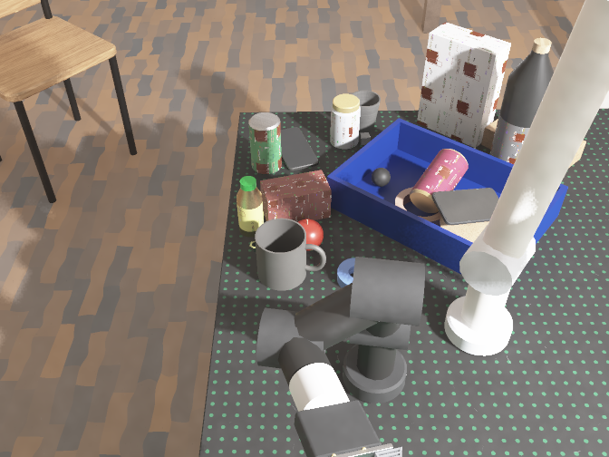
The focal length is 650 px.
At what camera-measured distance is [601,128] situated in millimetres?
1531

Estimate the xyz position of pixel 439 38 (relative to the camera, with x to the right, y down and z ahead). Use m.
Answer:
(0.284, -0.401, 1.385)

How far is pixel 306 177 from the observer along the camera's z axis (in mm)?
1289

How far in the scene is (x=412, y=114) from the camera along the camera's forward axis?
1577 mm

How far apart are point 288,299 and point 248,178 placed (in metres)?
0.239

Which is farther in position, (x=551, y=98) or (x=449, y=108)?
(x=449, y=108)

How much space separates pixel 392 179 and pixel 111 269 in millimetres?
1119

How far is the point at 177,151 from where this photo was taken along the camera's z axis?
258.5 cm

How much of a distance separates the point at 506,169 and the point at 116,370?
3.904ft

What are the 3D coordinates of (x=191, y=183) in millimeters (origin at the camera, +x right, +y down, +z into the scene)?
(-426, -169, 2439)

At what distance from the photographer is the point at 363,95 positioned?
151.1 centimetres

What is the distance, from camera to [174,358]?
73.23 inches

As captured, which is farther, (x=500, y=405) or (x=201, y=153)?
(x=201, y=153)

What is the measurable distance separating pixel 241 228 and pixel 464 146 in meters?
0.492

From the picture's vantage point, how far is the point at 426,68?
144.7 centimetres

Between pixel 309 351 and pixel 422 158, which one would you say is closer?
pixel 309 351

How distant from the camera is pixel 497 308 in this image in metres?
1.019
